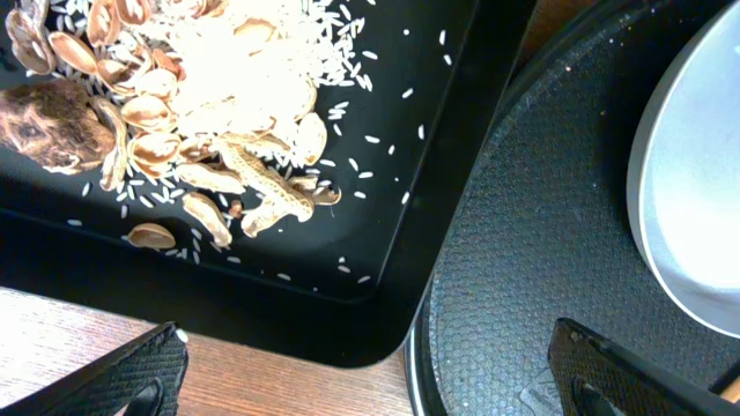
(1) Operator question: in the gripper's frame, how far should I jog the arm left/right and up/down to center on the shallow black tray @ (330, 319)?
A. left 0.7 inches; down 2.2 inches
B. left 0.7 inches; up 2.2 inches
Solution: A
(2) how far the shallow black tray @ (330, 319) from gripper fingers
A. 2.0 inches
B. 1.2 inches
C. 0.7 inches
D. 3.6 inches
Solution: D
